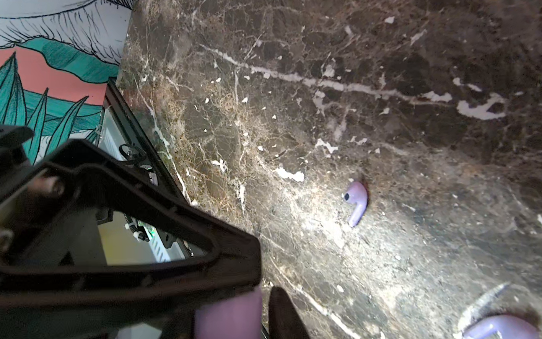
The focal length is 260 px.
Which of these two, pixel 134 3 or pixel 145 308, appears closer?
pixel 145 308

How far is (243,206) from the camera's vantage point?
0.949 feet

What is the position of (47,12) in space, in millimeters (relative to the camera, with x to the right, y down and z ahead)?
(-419, -276, 409)

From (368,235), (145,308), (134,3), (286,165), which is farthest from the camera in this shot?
(134,3)

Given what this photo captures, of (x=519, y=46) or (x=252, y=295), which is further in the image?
(x=519, y=46)

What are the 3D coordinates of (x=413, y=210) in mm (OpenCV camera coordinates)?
(93, 25, 191)

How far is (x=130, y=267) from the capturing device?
0.219 feet

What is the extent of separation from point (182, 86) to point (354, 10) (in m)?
0.248

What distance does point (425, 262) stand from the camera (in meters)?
0.188

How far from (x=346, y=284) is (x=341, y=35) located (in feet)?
0.613

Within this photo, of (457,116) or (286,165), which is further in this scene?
(286,165)

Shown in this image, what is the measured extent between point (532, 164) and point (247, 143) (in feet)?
0.676

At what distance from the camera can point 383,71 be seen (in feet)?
0.647

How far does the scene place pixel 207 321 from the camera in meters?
0.074

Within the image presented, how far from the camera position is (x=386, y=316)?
0.669 feet

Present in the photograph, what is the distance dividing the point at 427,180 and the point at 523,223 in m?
0.045

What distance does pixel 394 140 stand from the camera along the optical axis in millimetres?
195

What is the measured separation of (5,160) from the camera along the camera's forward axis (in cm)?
7.4

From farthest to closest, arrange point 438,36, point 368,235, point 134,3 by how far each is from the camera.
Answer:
1. point 134,3
2. point 368,235
3. point 438,36

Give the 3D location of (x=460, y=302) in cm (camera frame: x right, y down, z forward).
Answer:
(11.2, 7.4, 17.9)

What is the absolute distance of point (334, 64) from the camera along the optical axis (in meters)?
0.218

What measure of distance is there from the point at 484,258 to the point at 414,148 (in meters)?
0.068

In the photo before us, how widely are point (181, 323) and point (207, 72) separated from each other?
0.989 ft
